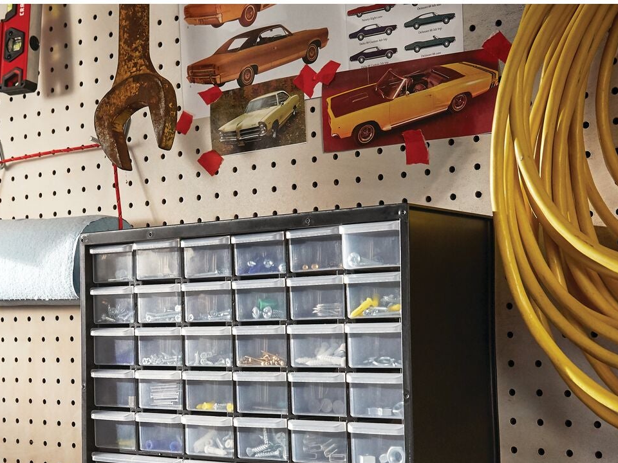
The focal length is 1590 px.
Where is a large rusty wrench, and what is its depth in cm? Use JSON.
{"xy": [134, 90], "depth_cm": 173.3}
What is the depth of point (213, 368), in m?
1.51
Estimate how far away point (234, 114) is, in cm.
169.9
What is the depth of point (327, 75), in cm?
162.8
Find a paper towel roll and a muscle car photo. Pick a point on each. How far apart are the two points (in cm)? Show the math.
Paper towel roll: at (4, 261), depth ≈ 182.4 cm
Muscle car photo: at (405, 99), depth ≈ 156.7 cm
Difference in the image plane ≈ 44.6 cm
Depth difference = 182.4 - 156.7 = 25.7 cm
Total distance = sqrt(difference in the image plane^2 + depth difference^2) = sqrt(44.6^2 + 25.7^2) = 51.5 cm
